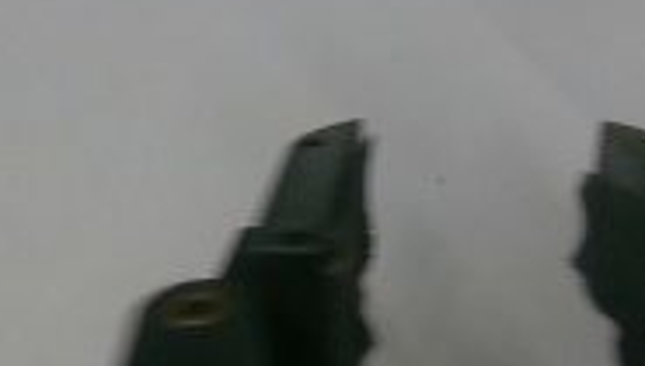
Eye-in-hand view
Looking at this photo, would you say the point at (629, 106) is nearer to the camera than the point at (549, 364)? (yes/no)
No
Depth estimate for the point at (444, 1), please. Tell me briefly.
The distance between the lens and the point at (444, 1) is 195 mm.
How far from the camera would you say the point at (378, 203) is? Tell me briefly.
The distance from the camera to the point at (378, 203) is 164 mm.
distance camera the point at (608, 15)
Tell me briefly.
The z-distance from the camera to the point at (608, 15) is 190 mm.
